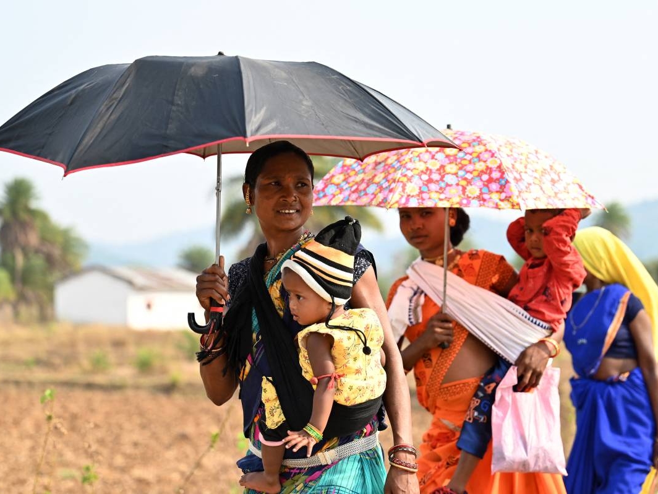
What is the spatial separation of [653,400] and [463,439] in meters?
1.39

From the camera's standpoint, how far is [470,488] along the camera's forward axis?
4.09 m

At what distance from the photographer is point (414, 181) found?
3.81 m

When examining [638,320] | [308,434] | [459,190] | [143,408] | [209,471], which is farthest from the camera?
[143,408]

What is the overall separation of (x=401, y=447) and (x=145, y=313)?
64195 millimetres

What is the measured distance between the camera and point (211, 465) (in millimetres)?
10987

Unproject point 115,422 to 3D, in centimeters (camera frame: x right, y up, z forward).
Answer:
(-348, -286, 1449)

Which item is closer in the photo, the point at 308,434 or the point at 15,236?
the point at 308,434

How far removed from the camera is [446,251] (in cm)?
402

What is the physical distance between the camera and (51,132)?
2.77 meters

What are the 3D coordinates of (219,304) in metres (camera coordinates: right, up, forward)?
(-0.36, -0.19, 2.91)

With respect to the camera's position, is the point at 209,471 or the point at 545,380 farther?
the point at 209,471

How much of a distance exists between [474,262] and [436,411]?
740mm

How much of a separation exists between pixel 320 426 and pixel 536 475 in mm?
1775

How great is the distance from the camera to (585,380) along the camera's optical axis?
5.06 metres

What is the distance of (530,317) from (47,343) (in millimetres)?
29221

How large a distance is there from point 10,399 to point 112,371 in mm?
7286

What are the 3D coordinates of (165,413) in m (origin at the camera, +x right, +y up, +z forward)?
(-2.88, -2.94, 15.68)

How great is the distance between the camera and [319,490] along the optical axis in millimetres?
2793

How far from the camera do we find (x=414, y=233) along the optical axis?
4.16m

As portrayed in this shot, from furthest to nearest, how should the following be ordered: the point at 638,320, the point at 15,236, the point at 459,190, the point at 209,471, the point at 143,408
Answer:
the point at 15,236, the point at 143,408, the point at 209,471, the point at 638,320, the point at 459,190

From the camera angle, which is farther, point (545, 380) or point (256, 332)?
point (545, 380)

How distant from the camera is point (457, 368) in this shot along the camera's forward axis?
409 cm
